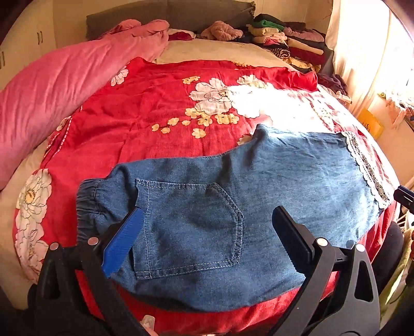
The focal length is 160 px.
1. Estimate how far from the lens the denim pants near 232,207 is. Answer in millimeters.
The denim pants near 232,207 sits about 168 millimetres away.
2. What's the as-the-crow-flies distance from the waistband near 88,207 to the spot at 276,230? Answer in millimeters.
roughly 160 millimetres
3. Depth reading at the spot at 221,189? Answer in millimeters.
I'd say 180 millimetres.
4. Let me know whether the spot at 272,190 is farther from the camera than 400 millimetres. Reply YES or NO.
NO.
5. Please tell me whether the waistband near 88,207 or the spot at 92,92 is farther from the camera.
It would be the spot at 92,92.
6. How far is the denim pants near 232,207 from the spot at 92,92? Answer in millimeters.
Estimated: 484 millimetres.
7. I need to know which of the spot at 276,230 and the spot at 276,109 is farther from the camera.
The spot at 276,109 lies farther out.
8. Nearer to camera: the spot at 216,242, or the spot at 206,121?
The spot at 216,242 is closer.
